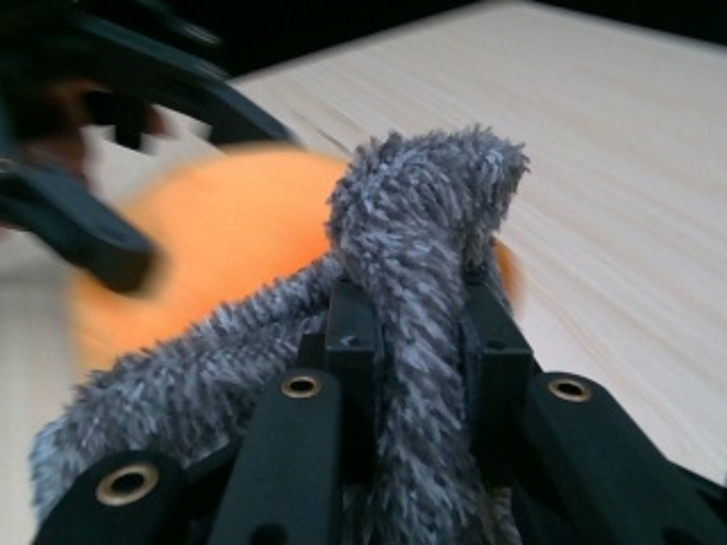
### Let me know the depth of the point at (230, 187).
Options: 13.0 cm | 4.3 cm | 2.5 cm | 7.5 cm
13.0 cm

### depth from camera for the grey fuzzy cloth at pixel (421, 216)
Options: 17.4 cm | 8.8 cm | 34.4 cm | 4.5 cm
8.8 cm

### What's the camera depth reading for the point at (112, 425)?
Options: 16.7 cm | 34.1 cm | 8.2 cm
8.2 cm

